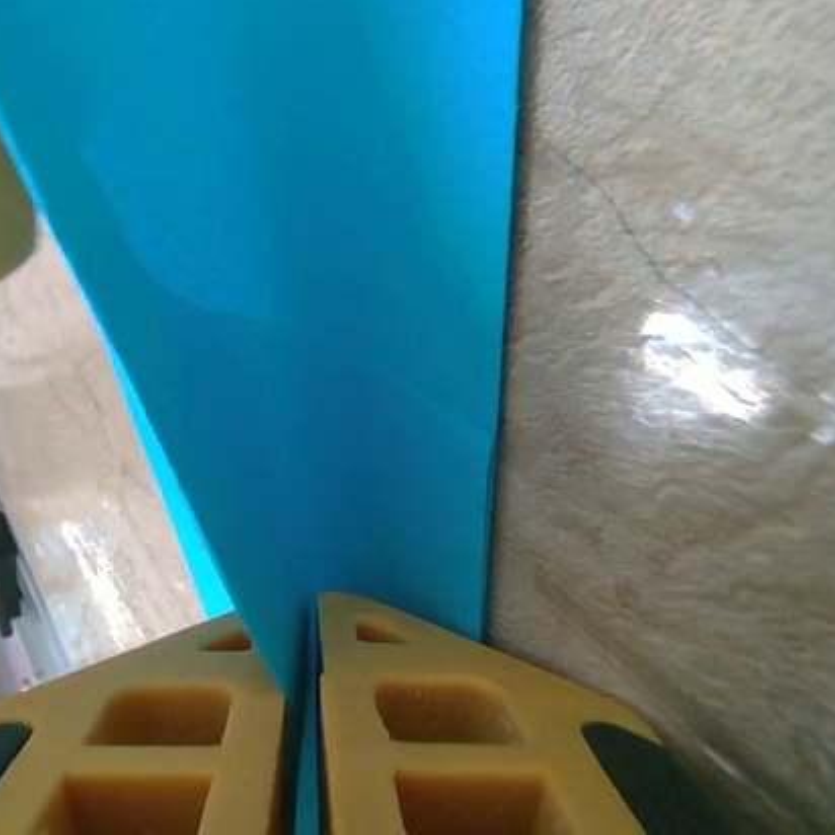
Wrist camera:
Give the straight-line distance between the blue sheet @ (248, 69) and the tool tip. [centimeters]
~6.3 cm
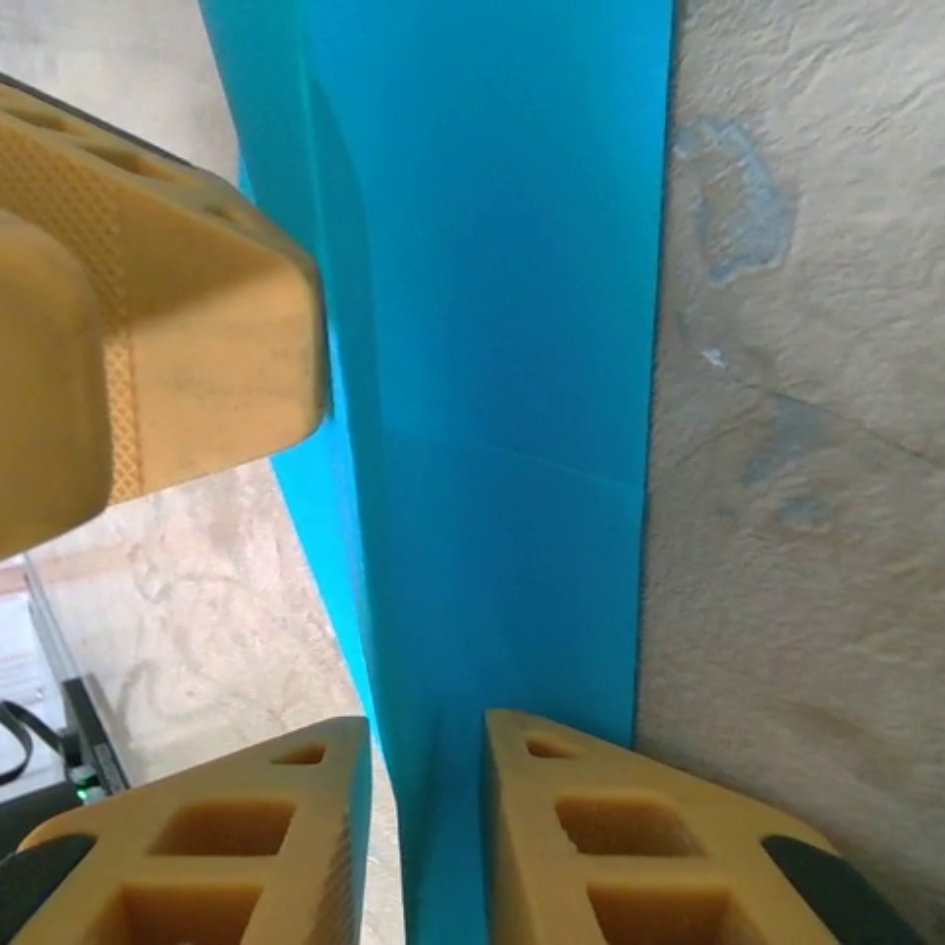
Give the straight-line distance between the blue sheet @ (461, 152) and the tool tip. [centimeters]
~6.9 cm
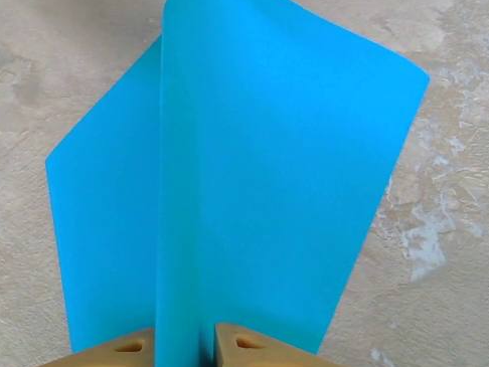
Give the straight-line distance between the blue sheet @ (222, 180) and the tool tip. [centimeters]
~5.0 cm
